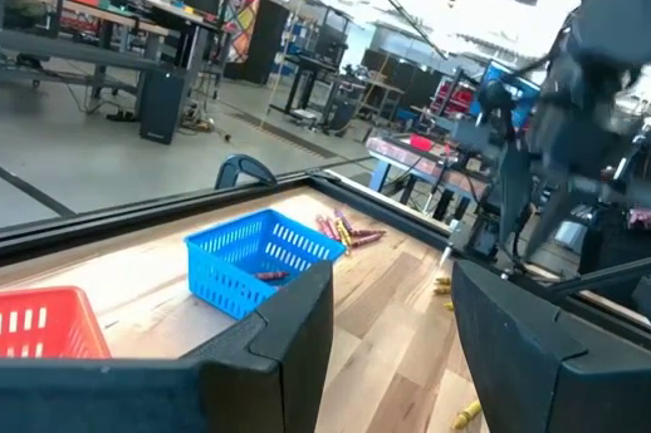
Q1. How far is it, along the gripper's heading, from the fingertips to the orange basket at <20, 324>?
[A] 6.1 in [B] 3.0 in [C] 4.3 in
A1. [C] 4.3 in

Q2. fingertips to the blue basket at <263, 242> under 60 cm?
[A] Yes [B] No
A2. [A] Yes

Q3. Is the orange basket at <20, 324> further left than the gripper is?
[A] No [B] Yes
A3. [B] Yes

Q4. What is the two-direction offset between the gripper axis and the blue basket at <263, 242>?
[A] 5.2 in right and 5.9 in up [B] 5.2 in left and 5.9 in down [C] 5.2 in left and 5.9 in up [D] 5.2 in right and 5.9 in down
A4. [B] 5.2 in left and 5.9 in down

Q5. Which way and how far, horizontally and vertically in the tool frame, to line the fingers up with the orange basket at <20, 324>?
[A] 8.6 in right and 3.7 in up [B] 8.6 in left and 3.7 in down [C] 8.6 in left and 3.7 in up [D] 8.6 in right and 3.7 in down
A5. [B] 8.6 in left and 3.7 in down

